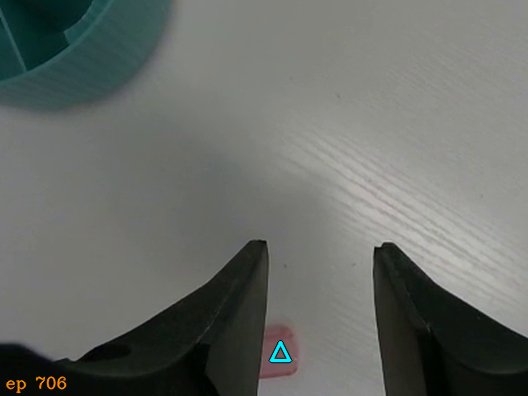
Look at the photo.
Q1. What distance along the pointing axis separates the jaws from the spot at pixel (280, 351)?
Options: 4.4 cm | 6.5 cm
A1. 4.4 cm

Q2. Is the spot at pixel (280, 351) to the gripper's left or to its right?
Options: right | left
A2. left

